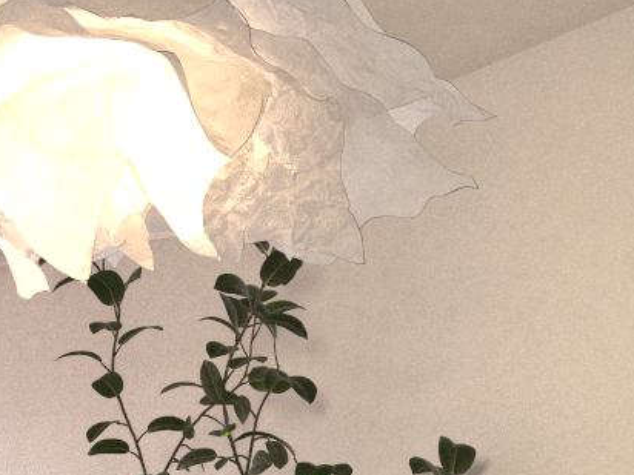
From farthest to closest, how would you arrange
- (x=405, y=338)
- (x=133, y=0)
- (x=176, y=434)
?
(x=176, y=434), (x=405, y=338), (x=133, y=0)

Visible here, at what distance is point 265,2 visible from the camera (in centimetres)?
190

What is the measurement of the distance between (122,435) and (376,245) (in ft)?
6.05

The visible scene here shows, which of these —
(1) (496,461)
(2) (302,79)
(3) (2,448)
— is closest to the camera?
(2) (302,79)

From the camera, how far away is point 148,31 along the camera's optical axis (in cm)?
184

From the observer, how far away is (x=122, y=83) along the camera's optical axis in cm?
185

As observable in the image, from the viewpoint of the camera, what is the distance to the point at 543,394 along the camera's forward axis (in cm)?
468

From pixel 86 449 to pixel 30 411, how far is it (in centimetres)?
75

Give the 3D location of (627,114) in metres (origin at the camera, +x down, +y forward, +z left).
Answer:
(-0.41, 4.83, -1.05)

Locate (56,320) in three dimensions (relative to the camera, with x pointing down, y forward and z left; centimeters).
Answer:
(46, 758, 147)

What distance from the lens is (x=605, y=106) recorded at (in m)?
4.92

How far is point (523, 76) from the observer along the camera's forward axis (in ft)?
17.4

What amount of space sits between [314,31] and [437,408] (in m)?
3.29

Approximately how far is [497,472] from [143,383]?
245 centimetres

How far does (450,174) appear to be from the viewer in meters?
2.14

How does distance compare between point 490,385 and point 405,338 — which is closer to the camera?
point 490,385

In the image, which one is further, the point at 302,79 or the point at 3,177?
the point at 302,79

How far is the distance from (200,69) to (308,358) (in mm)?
3998

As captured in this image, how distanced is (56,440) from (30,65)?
5.42m

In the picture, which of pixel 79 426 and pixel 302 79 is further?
pixel 79 426

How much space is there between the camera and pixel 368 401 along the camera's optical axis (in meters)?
5.34

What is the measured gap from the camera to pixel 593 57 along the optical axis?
5048 millimetres

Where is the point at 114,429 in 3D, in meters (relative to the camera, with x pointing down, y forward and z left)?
(0.96, 6.73, 1.01)
